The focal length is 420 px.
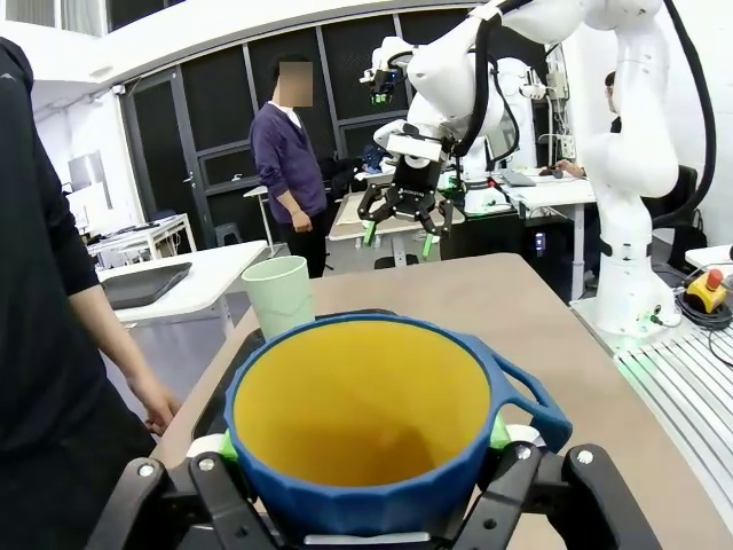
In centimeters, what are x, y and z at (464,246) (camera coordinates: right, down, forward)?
(45.7, -16.2, 187.8)

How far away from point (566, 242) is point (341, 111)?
2.907m

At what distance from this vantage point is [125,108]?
14.092 feet

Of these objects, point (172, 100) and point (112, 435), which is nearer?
point (112, 435)

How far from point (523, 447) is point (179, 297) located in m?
1.072

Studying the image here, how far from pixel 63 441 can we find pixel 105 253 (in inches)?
163.13

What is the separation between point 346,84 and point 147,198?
111.70 inches

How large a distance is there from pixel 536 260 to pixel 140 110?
472.8 centimetres

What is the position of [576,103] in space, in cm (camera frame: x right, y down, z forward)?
(236.8, -200.0, 394.0)

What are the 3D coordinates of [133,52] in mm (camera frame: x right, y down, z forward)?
(-2726, -2698, 3797)

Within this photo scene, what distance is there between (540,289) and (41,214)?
0.781 meters

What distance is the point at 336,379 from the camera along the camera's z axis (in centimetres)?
13.6

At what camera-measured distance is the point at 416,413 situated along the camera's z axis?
135 mm

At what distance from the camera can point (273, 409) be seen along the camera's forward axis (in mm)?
123

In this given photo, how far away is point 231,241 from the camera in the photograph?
471.4 centimetres

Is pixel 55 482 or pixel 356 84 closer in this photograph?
pixel 55 482

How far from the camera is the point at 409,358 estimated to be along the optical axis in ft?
0.430

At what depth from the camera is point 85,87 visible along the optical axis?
12.371 feet

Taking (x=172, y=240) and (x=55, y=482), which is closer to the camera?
(x=55, y=482)

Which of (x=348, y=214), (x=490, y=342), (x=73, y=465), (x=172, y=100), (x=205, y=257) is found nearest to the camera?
(x=73, y=465)

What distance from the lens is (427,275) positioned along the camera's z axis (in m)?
0.860

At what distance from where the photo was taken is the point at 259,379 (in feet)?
0.386

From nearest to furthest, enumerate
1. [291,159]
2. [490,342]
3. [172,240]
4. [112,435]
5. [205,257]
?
[112,435], [490,342], [205,257], [291,159], [172,240]
